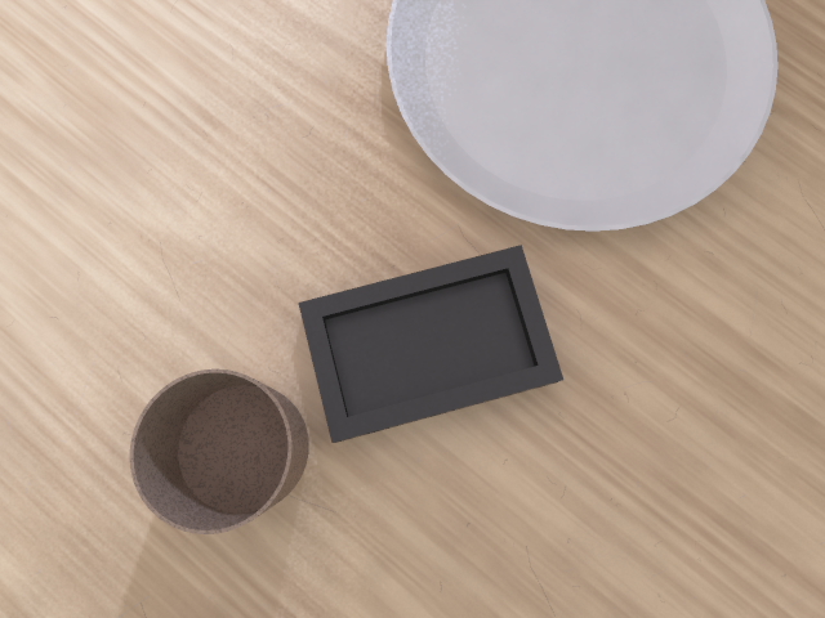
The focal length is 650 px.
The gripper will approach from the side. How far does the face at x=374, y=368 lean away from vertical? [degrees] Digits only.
90
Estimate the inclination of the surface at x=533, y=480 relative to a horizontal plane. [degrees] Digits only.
0
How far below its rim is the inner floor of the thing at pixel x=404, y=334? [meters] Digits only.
0.008
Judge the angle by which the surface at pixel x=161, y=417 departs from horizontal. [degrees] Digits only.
88
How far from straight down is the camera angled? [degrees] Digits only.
11
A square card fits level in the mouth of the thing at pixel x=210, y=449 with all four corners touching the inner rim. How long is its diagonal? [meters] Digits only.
0.055
